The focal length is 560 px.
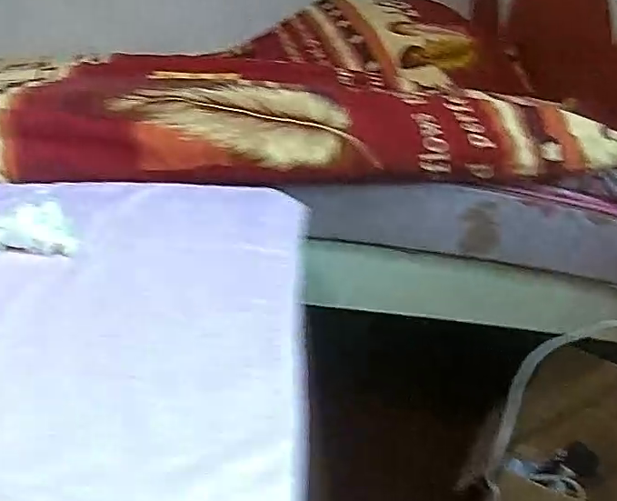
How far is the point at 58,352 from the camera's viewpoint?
28.9cm

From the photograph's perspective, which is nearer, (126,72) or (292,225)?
(292,225)

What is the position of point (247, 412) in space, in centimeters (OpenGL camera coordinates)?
(-2.8, -7.7, -25.8)

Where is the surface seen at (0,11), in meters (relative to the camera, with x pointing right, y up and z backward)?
(-1.147, 1.021, -1.840)

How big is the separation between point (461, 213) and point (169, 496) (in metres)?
0.599

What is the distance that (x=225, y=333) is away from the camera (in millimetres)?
329

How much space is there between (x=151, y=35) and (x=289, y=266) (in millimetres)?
1820

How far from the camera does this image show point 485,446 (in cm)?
84.3

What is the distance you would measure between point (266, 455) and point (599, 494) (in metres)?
0.762

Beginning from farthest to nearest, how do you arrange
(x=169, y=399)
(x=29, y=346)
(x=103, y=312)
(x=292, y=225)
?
1. (x=292, y=225)
2. (x=103, y=312)
3. (x=29, y=346)
4. (x=169, y=399)

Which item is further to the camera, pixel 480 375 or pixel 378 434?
pixel 480 375

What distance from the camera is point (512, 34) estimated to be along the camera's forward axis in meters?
1.534

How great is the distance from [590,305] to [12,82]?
39.93 inches

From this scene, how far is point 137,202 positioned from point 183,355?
296 mm

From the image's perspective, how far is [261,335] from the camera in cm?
33.1

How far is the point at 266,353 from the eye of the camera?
0.311 m

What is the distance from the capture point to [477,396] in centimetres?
107.8

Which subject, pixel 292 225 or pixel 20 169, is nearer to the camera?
pixel 292 225

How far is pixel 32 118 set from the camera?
2.088 feet

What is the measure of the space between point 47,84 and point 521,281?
0.775 metres

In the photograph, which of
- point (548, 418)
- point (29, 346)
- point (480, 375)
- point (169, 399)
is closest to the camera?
point (169, 399)

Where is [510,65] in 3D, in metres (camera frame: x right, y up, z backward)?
(0.558, 0.515, -1.395)

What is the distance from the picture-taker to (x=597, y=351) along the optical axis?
890 mm
